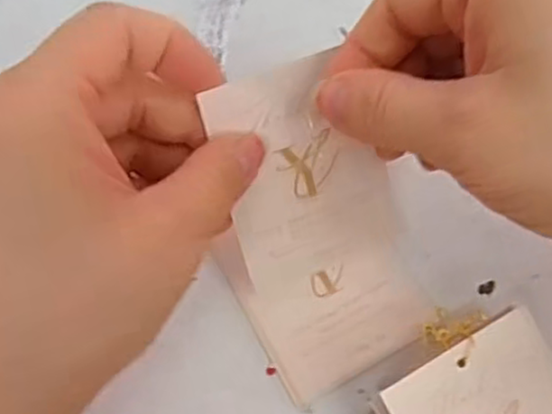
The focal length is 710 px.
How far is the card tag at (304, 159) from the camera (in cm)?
25.0
